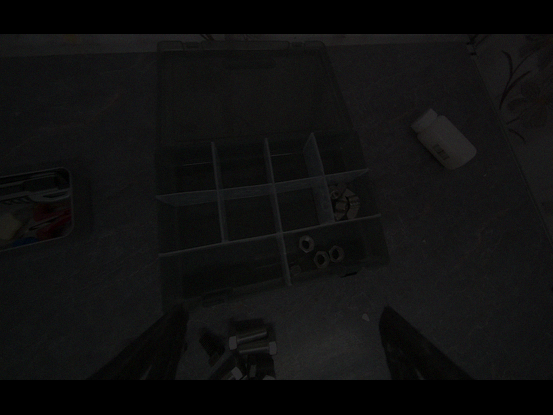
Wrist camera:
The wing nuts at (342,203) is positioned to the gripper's right.
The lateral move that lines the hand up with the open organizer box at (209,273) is 4.0in left.
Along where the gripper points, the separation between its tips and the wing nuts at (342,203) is 8.3in.
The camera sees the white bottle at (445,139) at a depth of 13.3in.
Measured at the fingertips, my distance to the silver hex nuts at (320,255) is 8.4in.
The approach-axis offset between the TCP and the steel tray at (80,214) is 6.1in.
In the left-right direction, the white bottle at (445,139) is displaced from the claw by 11.3in right.
